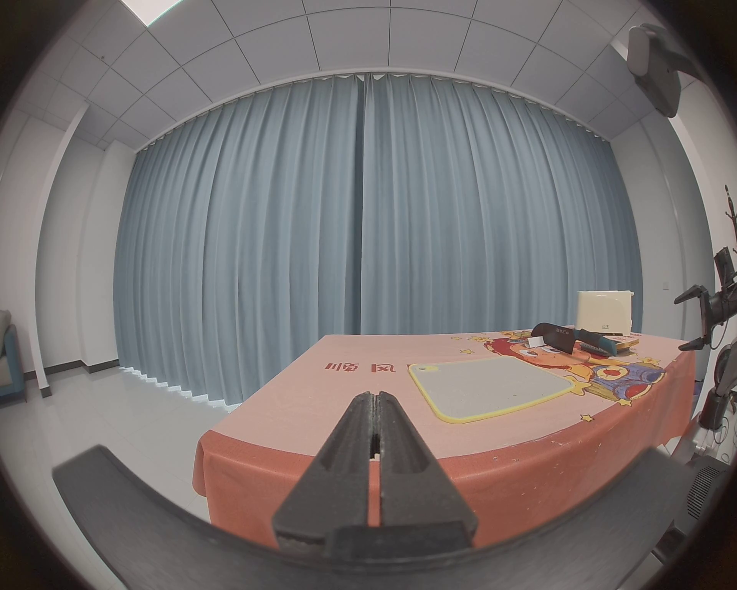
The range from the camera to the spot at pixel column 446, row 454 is 15 centimetres.
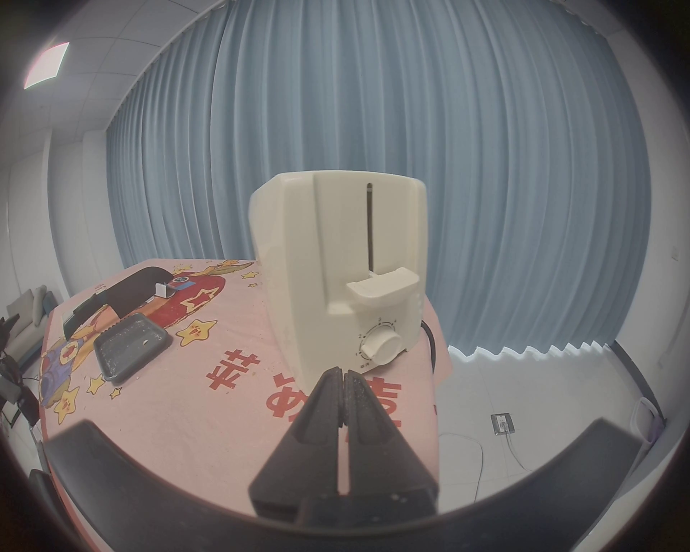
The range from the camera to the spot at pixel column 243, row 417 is 12 centimetres.
